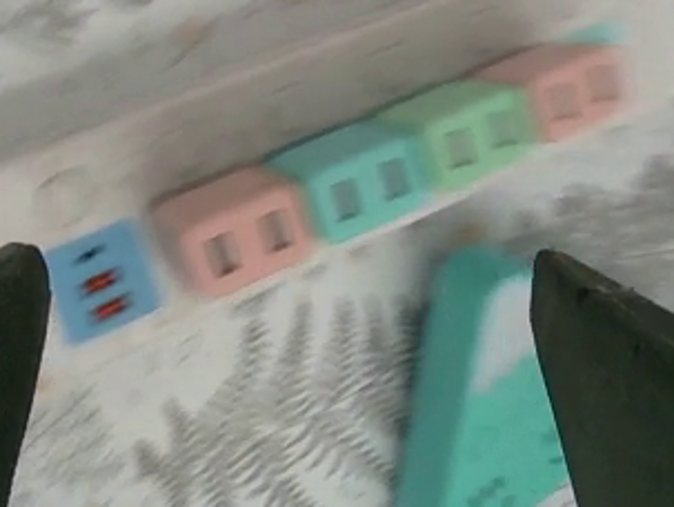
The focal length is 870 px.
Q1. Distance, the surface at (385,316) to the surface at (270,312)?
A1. 5.3cm

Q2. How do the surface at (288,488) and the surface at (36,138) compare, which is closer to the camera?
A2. The surface at (36,138)

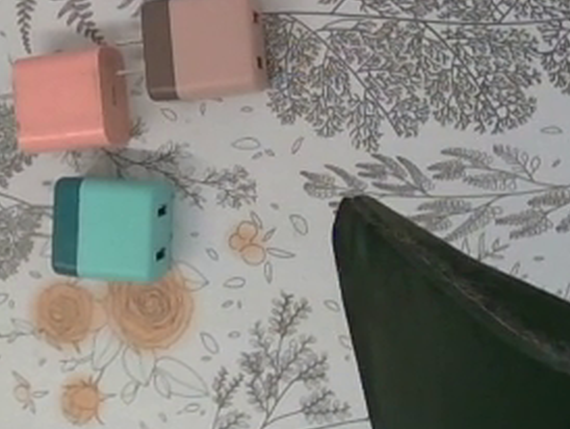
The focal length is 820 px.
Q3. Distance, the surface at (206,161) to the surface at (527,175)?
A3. 12.3cm

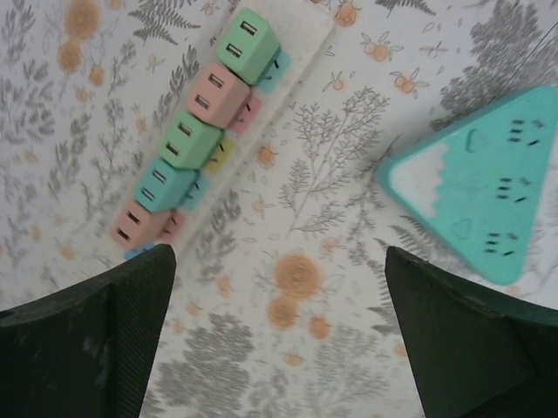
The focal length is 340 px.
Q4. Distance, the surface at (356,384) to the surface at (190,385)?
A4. 18.2cm

